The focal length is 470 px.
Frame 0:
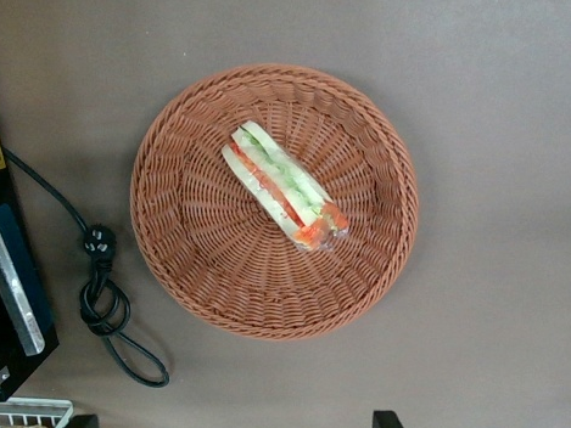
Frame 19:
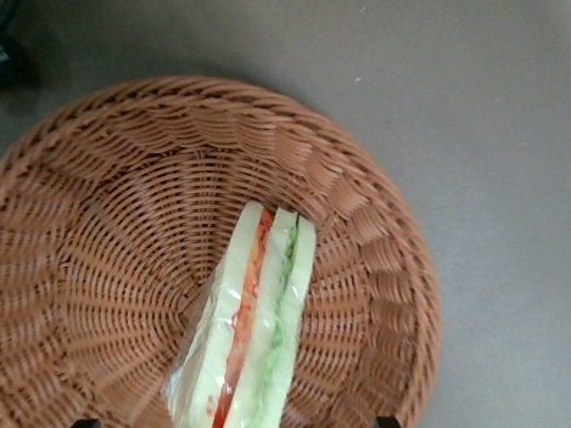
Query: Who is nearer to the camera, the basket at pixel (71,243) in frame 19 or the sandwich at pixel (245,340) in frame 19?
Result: the sandwich
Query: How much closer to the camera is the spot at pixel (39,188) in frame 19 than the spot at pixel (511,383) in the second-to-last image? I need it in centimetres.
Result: 28.4 cm
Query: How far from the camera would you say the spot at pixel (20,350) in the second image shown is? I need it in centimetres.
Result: 29.6 cm
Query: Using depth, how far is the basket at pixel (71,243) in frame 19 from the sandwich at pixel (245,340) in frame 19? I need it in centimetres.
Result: 14.0 cm
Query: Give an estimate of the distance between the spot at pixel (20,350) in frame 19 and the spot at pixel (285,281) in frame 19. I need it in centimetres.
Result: 17.3 cm
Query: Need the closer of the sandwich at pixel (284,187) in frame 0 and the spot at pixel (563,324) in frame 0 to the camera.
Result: the sandwich at pixel (284,187) in frame 0
